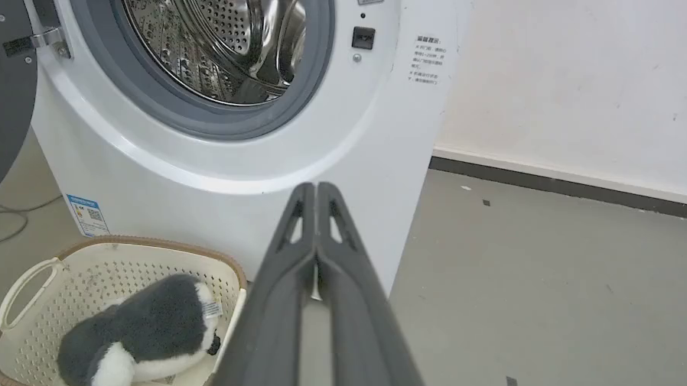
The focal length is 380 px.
Find the depth of the surface at (x=25, y=366).
0.451 metres.
Could you estimate how far the surface at (x=454, y=295) is from the camera?
0.741 metres.
Can you estimate how far the surface at (x=25, y=366) is from the surface at (x=69, y=251)?
0.159 metres.
the surface at (x=224, y=177) further than 0.82 metres from cam
Nope.
Can you tell how far the surface at (x=179, y=332) is from the camera?
0.495 metres.
whats closer to the camera the surface at (x=499, y=231) or the surface at (x=69, y=251)
The surface at (x=69, y=251).
Camera-to-surface at (x=503, y=108) range?
0.896 metres.
